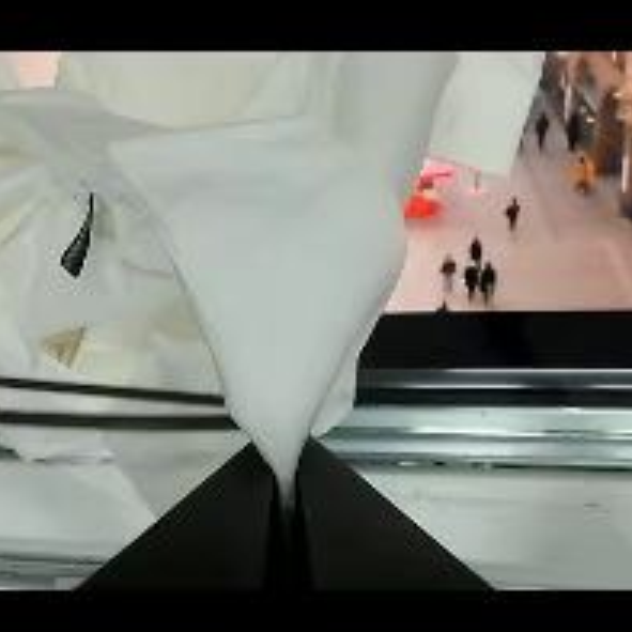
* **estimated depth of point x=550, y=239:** 45.1 centimeters.
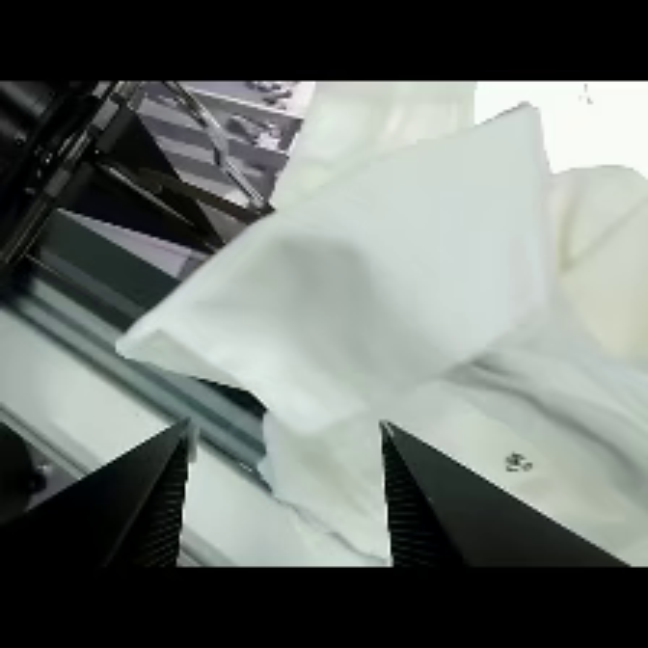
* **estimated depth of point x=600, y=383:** 39.5 centimeters.
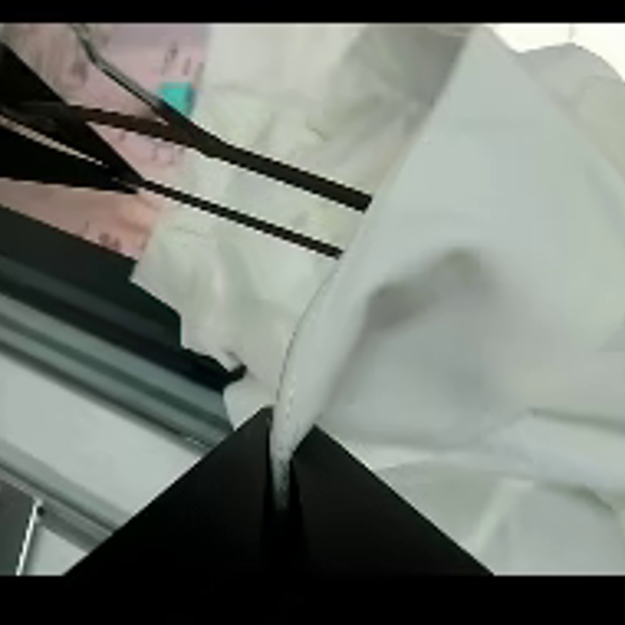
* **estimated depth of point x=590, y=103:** 39.6 centimeters.
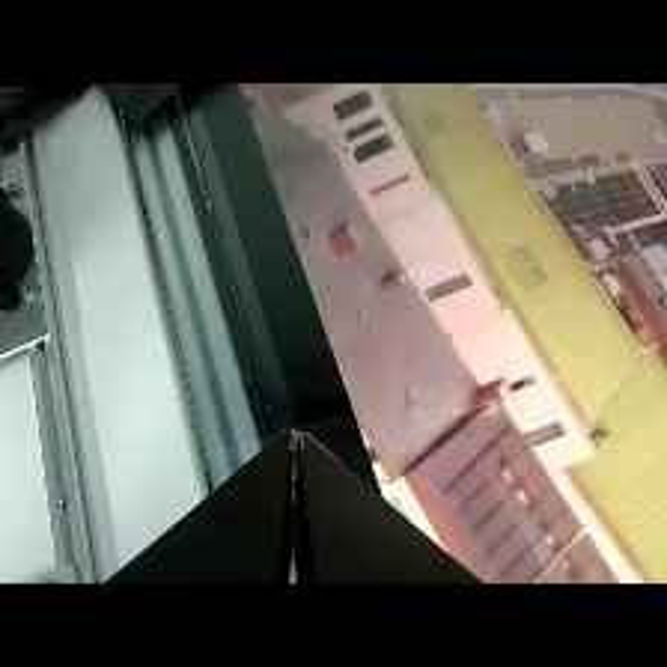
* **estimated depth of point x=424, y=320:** 41.7 centimeters.
